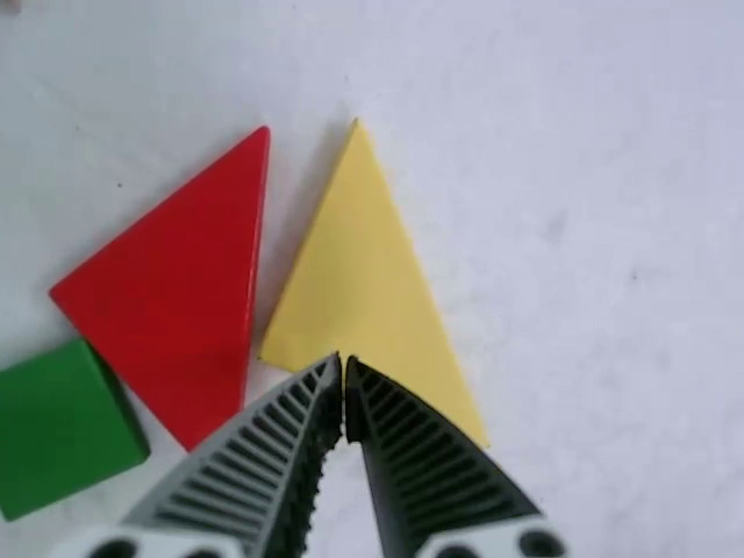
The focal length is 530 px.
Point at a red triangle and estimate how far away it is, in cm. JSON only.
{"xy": [174, 302], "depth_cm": 12.5}
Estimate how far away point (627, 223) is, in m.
0.144
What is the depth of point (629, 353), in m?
0.147
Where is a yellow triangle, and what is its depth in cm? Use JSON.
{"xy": [365, 290], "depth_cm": 12.9}
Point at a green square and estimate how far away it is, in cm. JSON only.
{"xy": [57, 424], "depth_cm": 12.1}
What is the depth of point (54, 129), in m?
0.127
